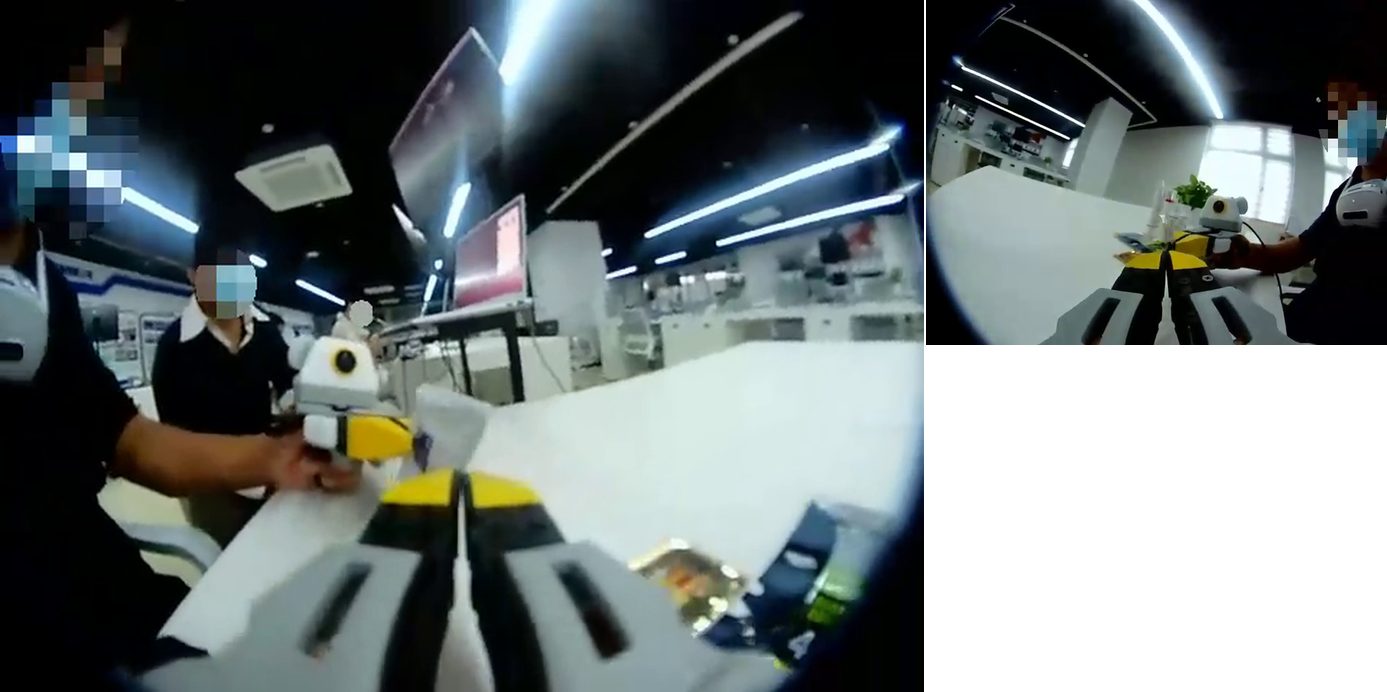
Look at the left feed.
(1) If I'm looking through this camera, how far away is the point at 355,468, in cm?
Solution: 25.6 centimeters
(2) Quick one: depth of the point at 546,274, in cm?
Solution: 442.5 centimeters
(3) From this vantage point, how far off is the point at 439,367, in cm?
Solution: 188.5 centimeters
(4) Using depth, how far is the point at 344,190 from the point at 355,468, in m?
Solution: 3.164 meters
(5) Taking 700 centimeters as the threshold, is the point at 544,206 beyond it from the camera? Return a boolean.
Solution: false
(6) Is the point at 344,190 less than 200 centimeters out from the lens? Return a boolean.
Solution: false
